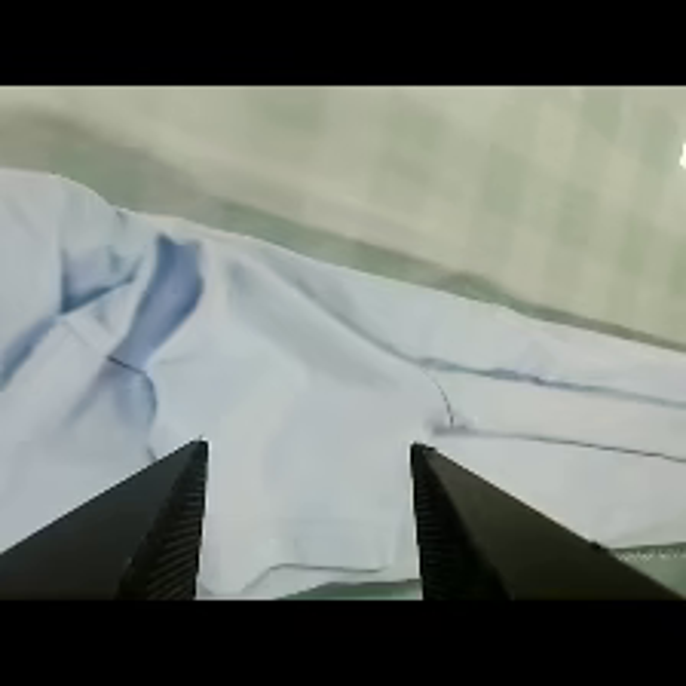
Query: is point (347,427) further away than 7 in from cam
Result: Yes
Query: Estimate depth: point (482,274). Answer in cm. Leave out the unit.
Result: 41.5
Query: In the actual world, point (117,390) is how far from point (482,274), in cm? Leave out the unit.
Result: 21.8
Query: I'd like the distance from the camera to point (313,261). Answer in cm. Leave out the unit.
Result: 34.4
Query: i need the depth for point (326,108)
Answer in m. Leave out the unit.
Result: 0.335
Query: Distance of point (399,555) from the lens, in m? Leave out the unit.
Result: 0.405
